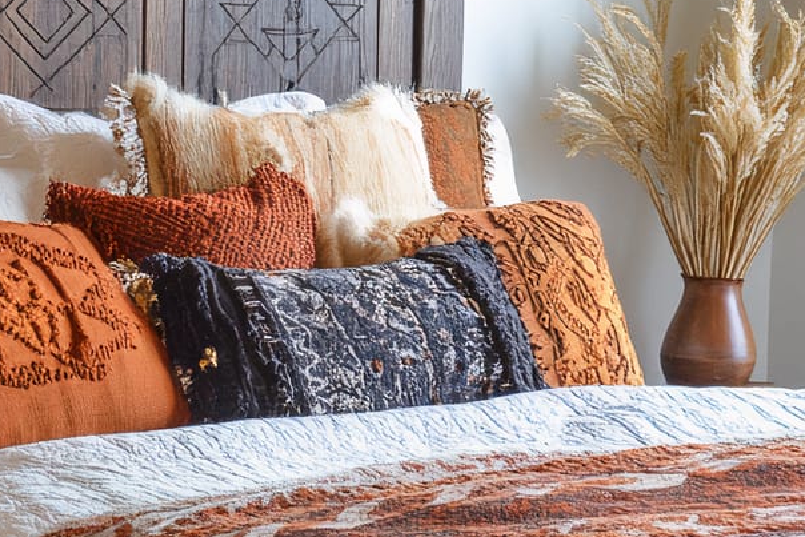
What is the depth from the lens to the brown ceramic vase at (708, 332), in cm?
403.9
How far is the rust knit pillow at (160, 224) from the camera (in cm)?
306.6
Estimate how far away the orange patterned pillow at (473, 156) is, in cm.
356.6
